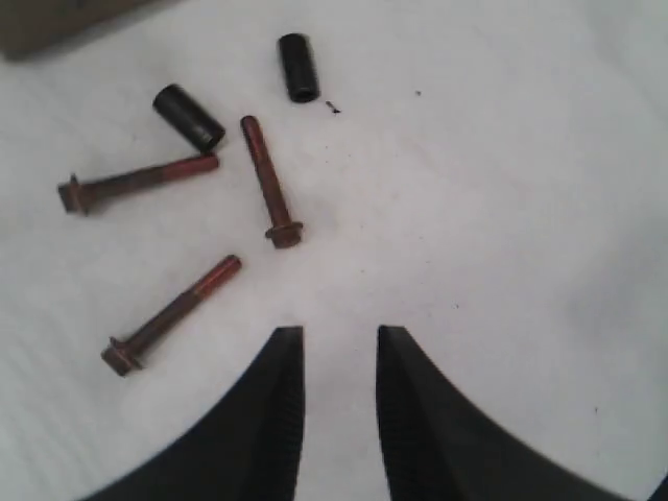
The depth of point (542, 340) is 0.301 m.
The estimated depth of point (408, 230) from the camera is 0.293 m.
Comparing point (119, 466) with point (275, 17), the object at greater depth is point (275, 17).
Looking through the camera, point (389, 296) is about 0.282 m away.
